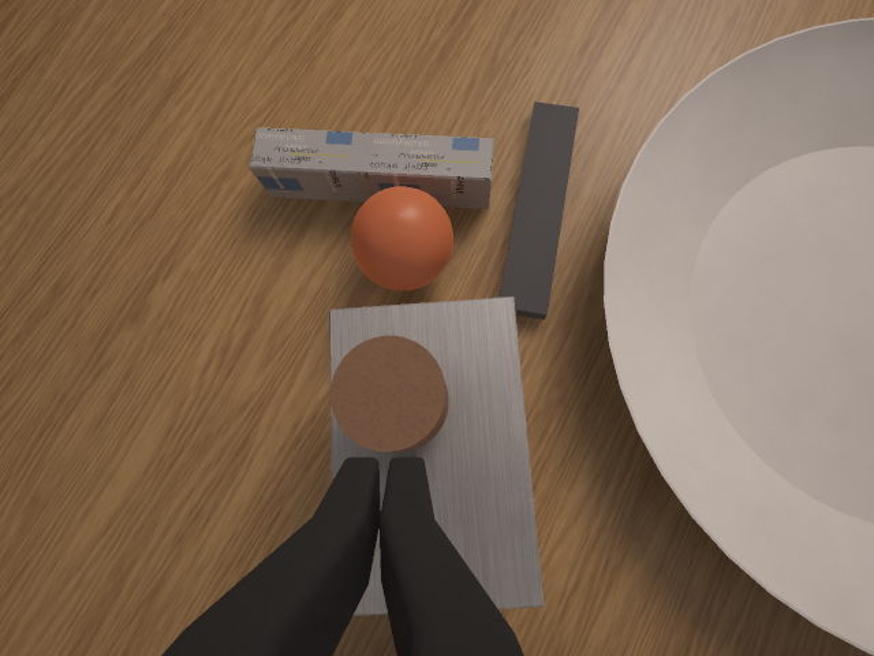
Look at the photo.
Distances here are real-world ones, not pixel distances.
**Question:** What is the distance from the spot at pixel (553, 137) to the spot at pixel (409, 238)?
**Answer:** 94mm

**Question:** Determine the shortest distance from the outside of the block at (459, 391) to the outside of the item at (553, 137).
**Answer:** 14mm

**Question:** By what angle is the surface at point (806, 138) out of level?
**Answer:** 29°

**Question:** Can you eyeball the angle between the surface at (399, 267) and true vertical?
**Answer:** 36°

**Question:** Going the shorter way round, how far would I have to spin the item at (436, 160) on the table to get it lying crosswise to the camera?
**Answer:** 5°

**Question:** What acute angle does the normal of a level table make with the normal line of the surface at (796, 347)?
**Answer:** 0°

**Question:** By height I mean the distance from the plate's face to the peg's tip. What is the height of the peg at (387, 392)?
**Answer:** 26mm

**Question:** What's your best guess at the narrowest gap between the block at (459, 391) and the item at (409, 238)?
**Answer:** 21mm

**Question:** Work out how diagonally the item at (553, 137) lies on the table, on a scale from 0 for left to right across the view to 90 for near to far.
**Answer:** 79°

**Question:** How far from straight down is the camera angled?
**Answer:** 14°

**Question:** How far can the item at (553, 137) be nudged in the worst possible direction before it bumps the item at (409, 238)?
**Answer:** 25mm

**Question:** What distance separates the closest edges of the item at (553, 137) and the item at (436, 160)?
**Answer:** 12mm

